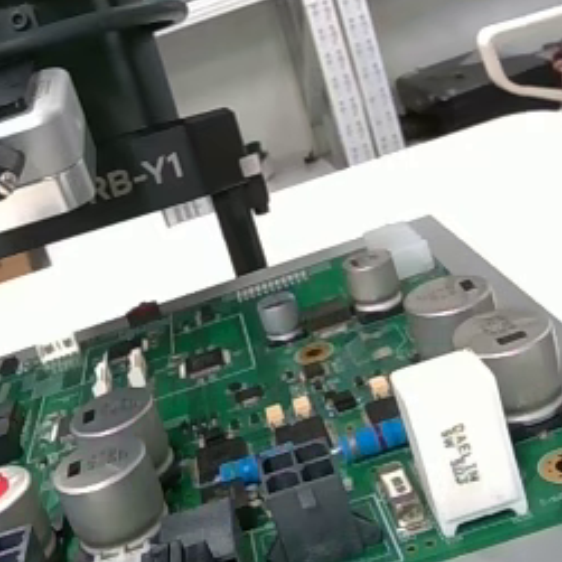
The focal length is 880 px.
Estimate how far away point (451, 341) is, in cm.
18.4
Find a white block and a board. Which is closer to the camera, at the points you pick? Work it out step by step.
White block: at (455, 422), depth ~ 14.1 cm
Board: at (45, 401), depth ~ 25.0 cm
Depths: 14.1 < 25.0
Answer: white block
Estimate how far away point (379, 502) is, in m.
0.16
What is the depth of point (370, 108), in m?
2.58
